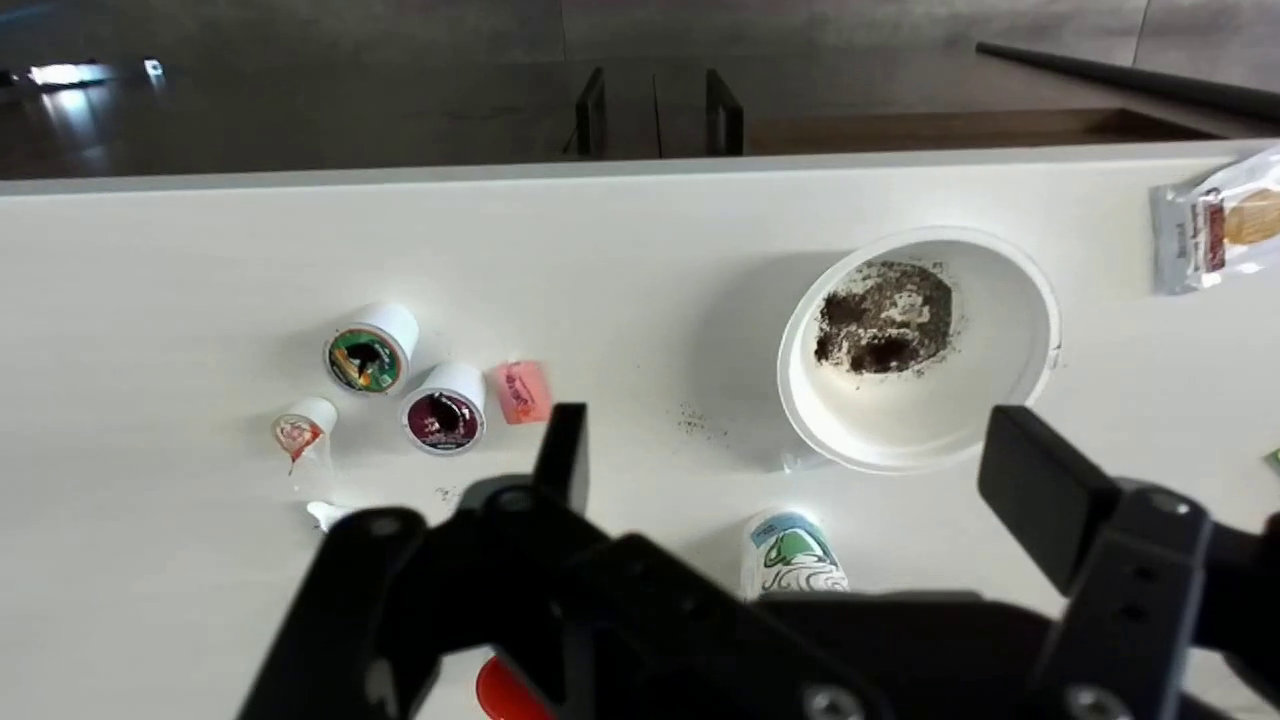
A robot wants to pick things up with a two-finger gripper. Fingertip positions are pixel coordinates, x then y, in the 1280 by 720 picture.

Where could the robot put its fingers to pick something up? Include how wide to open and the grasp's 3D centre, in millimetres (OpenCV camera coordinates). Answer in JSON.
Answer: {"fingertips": [[786, 450], [867, 389]], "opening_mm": 63, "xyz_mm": [112, 36, 452]}

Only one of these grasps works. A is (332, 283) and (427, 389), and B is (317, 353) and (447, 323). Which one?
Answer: B

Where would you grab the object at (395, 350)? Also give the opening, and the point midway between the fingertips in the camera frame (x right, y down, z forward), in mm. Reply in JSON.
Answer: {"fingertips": [[312, 341], [450, 335]], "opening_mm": 83, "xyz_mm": [-157, -14, 439]}

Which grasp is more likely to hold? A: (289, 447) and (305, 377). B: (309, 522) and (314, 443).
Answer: A

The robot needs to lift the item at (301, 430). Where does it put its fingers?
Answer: [[274, 394], [356, 444]]

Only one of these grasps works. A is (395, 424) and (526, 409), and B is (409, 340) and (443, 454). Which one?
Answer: A

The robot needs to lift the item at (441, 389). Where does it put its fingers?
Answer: [[392, 397], [516, 405]]

